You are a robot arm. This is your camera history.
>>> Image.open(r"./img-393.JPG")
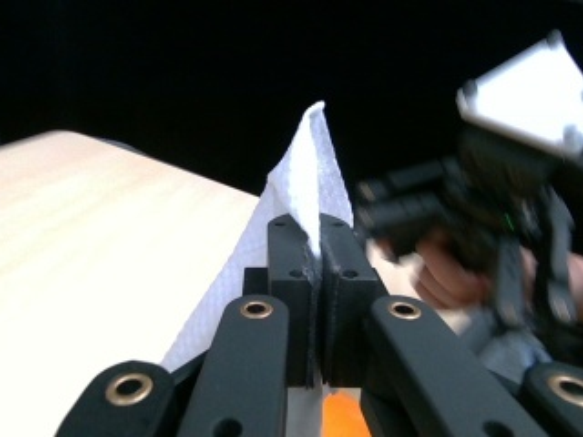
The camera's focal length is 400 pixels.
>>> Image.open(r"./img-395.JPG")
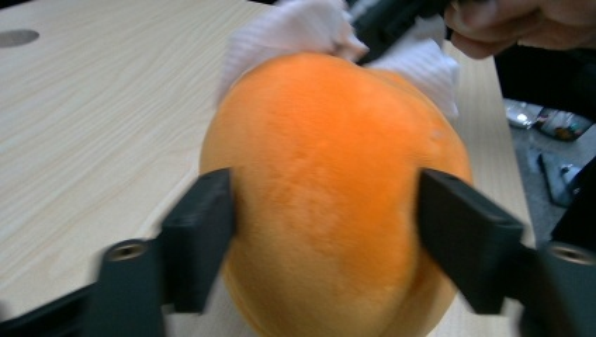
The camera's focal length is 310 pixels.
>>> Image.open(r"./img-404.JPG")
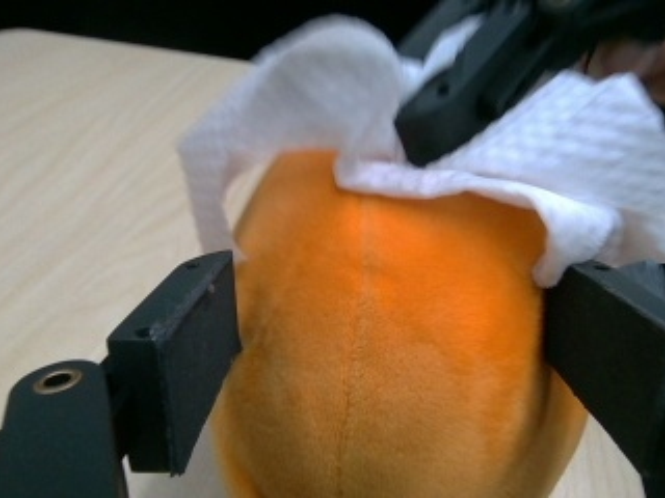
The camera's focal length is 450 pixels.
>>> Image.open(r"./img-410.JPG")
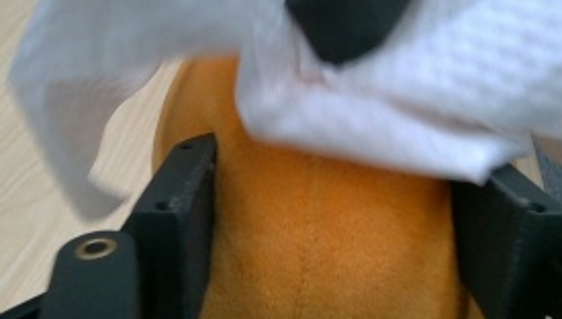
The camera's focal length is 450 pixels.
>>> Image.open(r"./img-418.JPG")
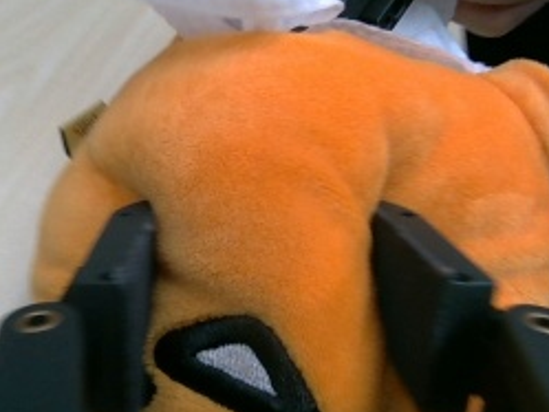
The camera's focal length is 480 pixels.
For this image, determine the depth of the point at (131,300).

Depth: 0.070 metres.

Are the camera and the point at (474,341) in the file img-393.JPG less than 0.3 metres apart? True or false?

true

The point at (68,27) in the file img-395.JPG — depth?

Close to 0.361 metres.

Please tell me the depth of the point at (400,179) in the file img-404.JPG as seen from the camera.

About 0.104 metres.

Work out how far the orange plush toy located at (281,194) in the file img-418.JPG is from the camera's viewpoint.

I'd say 0.086 metres.

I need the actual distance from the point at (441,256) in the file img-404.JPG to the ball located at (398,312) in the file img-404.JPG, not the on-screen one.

Close to 0.016 metres.

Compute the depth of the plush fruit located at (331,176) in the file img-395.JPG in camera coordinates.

Maybe 0.085 metres.

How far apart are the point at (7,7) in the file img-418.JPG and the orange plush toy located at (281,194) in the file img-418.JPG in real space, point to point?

0.268 metres

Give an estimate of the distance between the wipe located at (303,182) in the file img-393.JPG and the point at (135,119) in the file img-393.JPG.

1.208 metres or so.

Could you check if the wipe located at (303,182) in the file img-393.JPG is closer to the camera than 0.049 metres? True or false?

false

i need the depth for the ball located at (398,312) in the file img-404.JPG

Somewhere near 0.097 metres.

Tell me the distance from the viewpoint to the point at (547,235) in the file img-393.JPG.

I'd say 0.204 metres.

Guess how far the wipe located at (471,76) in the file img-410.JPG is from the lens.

0.081 metres, roughly.

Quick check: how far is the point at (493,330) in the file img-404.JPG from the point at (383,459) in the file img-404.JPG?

Around 0.034 metres.

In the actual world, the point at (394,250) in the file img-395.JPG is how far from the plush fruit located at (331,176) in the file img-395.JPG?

Approximately 0.027 metres.

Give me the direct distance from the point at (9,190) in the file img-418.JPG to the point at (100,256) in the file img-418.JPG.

About 0.137 metres, straight-line.

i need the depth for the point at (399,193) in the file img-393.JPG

I'd estimate 0.237 metres.

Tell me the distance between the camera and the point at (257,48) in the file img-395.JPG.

Estimated at 0.124 metres.

